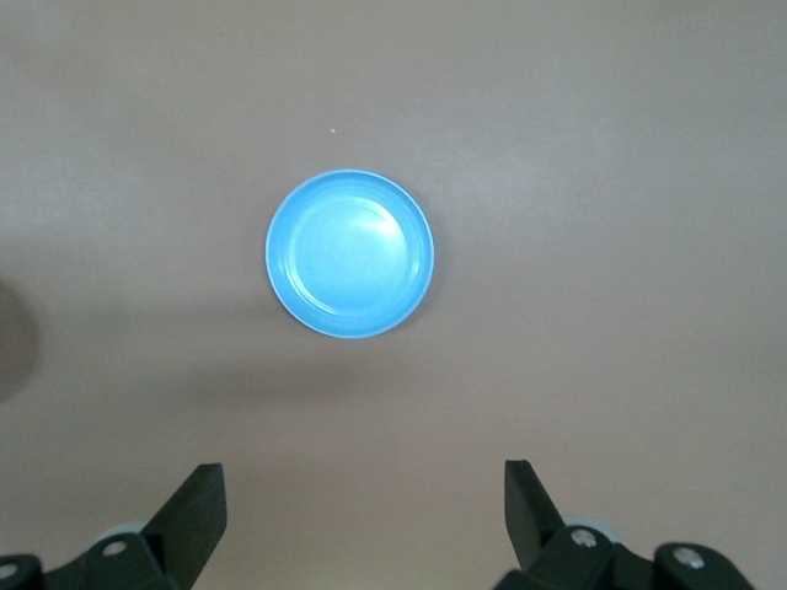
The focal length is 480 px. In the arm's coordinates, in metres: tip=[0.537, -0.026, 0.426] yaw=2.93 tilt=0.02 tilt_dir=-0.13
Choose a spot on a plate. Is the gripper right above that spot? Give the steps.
Plate: pixel (348, 251)
Where the gripper would land: (391, 305)
Offset right in the picture ≈ -0.051 m
Offset up in the picture ≈ 0.067 m
Picture right, in the arm's axes = (cos(yaw), sin(yaw)) = (cos(2.93), sin(2.93)) = (-0.978, 0.210)
Picture up, in the arm's axes = (-sin(yaw), cos(yaw)) = (-0.210, -0.978)
Move = offset right × picture right + offset up × picture up = -0.051 × (-0.978, 0.210) + 0.067 × (-0.210, -0.978) = (0.036, -0.076) m
Target = tip + move = (0.537, -0.026) + (0.036, -0.076) = (0.573, -0.102) m
Length of the move = √(0.036² + (-0.076)²) = 0.084 m
Lined up (within 0.02 m)? 0.084 ≥ 0.02, so no
